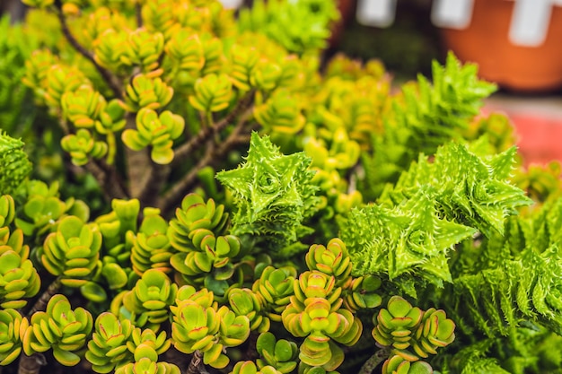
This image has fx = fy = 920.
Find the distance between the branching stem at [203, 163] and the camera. 0.791 m
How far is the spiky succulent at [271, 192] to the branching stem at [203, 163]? 0.225 m
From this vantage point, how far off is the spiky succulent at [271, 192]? 0.577 m
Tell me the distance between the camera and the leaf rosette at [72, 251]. 0.613 m
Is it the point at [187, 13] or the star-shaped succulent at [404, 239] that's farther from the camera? The point at [187, 13]
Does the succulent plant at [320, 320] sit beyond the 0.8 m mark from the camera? No
